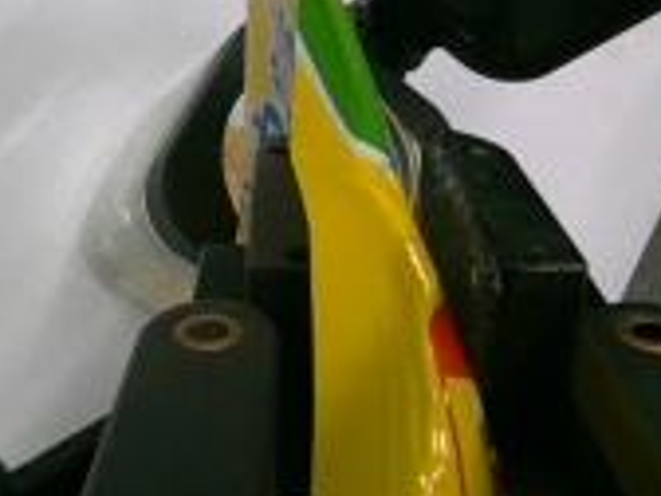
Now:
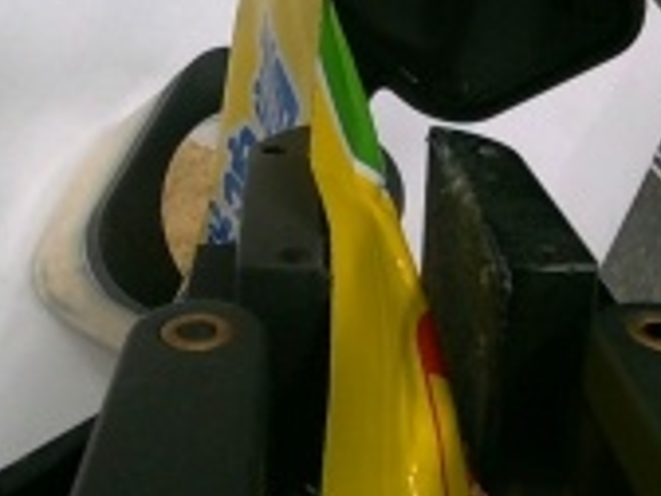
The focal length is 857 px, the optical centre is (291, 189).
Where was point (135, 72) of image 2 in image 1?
[182, 47]
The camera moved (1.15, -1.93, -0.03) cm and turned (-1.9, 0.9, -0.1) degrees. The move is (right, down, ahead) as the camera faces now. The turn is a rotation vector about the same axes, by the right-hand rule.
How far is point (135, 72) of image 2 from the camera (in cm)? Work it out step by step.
Same point in image 1: (182, 47)
Lens distortion: small
With the camera's turn undone = (182, 47) rotated by (1.9, -0.9, 0.1) degrees = (168, 17)
Disparity in y = 17 − 72 = -55 px
Pixels from centre = 17 − 189 = -172 px
Depth = (focal length × move down − pixels from centre × move ahead) / disparity = (857 × (-1.93) − (-172) × (-0.03)) / (-55) = (-1654.01 − 5.16) / (-55) = -1659.17 / (-55) = 30.2 cm
